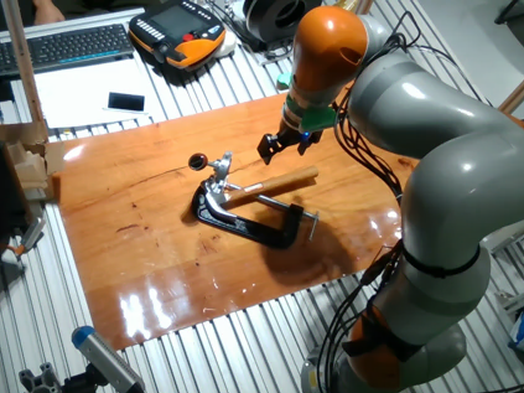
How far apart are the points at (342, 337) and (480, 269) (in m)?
0.29
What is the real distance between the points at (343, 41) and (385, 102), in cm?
17.1
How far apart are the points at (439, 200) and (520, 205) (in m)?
0.10
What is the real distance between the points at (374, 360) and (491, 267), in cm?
24.2
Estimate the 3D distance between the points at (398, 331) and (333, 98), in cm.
45.6
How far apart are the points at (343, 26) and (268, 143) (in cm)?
34.2
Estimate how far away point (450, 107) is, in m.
0.81
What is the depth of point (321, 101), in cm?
108.2
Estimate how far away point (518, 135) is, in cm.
73.2
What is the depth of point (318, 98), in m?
1.07
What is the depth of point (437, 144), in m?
0.83
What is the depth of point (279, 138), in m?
1.25
